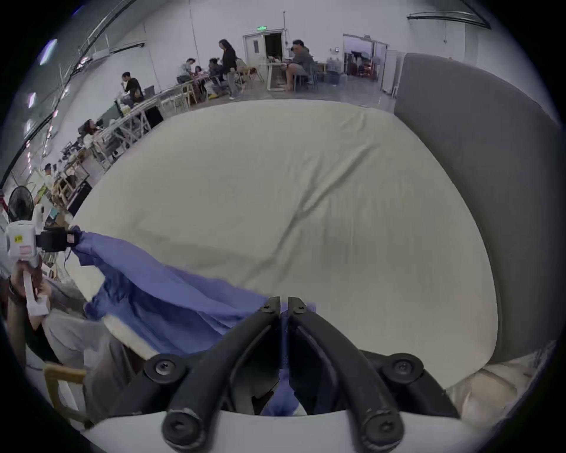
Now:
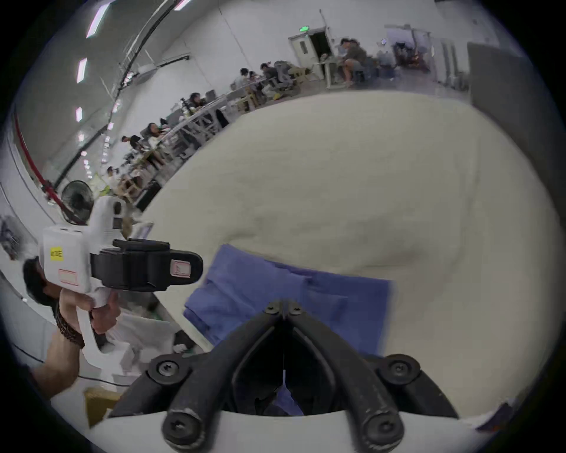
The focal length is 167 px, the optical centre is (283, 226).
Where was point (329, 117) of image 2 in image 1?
[225, 131]
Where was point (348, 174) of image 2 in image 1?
[205, 189]
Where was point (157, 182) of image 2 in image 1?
[87, 185]
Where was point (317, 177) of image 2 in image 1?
[184, 193]
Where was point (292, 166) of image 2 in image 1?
[173, 182]
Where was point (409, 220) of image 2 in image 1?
[231, 228]
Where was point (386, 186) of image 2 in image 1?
[227, 199]
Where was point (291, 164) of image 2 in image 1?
[174, 179]
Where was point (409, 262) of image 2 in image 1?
[218, 260]
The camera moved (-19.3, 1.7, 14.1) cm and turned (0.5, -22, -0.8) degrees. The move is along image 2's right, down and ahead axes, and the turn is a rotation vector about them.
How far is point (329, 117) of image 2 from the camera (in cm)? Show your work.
Same point in image 1: (225, 131)
Lens distortion: too large to triangulate
Estimated depth: about 61.5 cm
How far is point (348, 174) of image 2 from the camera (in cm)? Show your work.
Same point in image 1: (205, 189)
Lens distortion: too large to triangulate
Estimated depth: about 36.1 cm
